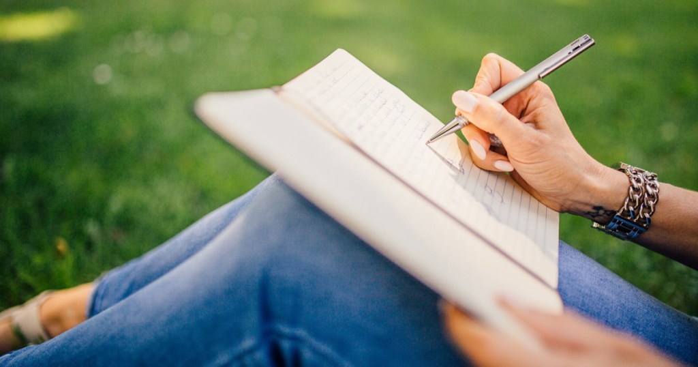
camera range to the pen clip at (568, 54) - 34.1 cm
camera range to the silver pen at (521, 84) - 34.1 cm
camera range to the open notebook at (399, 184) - 25.5 cm
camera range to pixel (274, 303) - 25.2 cm
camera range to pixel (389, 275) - 26.4 cm
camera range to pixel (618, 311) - 29.0 cm
